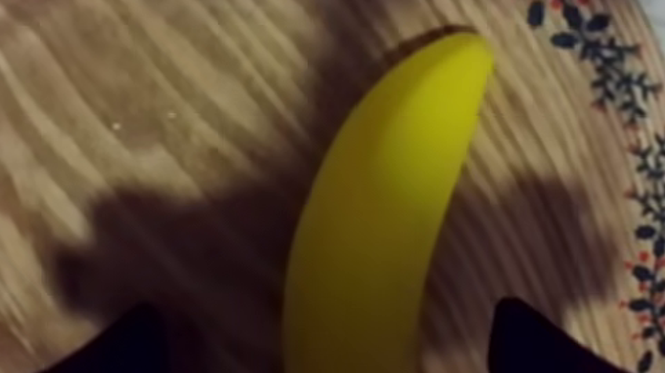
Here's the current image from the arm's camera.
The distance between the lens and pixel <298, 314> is 119 mm.
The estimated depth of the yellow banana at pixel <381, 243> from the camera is 111 mm.
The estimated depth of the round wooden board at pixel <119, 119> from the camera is 129 mm.
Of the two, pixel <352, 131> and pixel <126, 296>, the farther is pixel <126, 296>.
